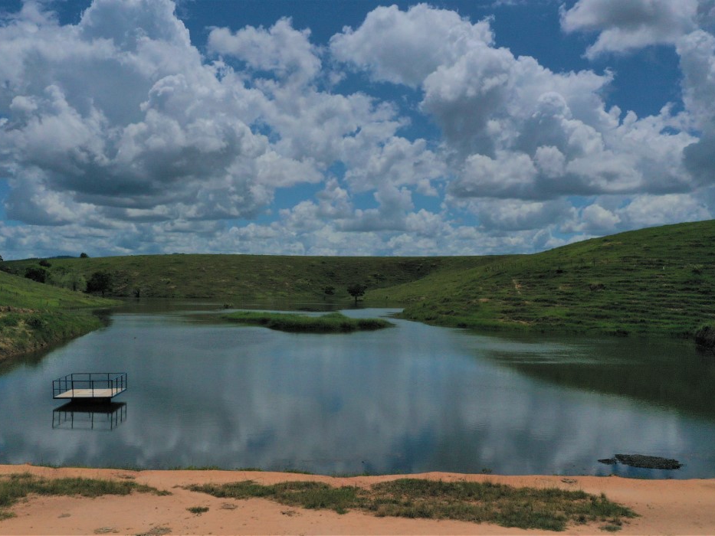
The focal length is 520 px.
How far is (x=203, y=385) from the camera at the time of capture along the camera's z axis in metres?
40.2

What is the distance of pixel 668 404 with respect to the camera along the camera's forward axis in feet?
124

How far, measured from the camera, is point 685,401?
3877 cm

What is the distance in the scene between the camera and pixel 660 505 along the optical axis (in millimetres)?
19234

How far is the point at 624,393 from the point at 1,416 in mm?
43382

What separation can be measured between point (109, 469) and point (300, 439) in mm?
9679

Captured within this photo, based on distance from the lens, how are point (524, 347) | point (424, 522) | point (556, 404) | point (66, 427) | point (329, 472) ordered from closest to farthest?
point (424, 522), point (329, 472), point (66, 427), point (556, 404), point (524, 347)

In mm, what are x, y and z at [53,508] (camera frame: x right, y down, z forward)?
(-10202, 8058, 16847)

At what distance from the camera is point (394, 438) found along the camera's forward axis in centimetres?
2862

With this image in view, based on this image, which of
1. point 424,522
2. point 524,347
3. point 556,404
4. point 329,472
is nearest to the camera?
point 424,522

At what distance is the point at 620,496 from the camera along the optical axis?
20196 millimetres

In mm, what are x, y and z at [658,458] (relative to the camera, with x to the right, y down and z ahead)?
(14876, 9450, 26749)

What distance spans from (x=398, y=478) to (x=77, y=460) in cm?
1535

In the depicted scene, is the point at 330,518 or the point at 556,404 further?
the point at 556,404

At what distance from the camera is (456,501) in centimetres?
1879

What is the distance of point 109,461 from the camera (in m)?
24.3

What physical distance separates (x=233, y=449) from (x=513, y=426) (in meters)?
16.3

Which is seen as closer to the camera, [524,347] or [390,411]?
[390,411]

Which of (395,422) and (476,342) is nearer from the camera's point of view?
(395,422)

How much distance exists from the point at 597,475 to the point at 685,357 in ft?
144

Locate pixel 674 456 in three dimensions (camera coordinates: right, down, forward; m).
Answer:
(15.89, 9.53, 27.23)

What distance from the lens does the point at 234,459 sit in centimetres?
2502

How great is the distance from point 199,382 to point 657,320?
7185cm
